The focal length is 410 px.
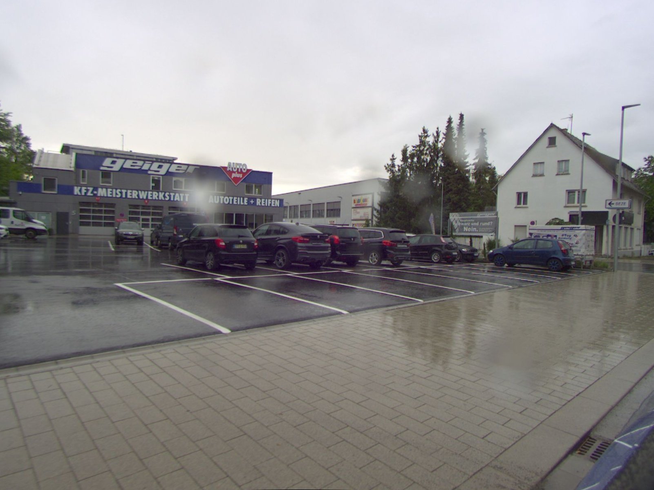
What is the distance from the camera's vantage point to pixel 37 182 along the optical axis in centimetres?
3702

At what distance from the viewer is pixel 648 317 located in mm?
8637

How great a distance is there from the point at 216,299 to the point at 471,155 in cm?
4627

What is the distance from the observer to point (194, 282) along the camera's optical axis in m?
9.51

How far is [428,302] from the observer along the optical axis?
29.4 feet

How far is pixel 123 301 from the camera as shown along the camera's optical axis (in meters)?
6.79

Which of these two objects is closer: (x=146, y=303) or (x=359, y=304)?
(x=146, y=303)

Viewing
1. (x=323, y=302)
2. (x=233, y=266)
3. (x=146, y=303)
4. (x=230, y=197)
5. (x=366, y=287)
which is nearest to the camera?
(x=146, y=303)

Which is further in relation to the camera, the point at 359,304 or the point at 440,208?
the point at 440,208

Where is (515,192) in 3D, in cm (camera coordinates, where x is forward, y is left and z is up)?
(4140, -1856, 501)

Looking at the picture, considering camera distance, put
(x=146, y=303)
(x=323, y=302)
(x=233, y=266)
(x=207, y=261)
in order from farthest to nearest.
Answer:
(x=233, y=266), (x=207, y=261), (x=323, y=302), (x=146, y=303)

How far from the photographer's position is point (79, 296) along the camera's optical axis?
7.22 meters

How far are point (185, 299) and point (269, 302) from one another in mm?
1544

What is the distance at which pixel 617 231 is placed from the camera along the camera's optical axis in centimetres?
3740

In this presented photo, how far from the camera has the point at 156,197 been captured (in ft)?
139

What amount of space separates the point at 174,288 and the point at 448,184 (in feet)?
144

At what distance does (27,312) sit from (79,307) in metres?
0.72

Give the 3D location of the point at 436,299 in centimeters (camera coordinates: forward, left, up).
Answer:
(942, -248, -118)

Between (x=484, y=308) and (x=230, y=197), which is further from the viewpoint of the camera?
(x=230, y=197)

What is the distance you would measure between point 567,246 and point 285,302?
16.3 meters

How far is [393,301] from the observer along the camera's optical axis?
28.2ft

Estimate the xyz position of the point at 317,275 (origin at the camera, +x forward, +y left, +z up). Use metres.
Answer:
(12.17, 0.29, -0.88)

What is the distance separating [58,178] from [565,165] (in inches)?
1884
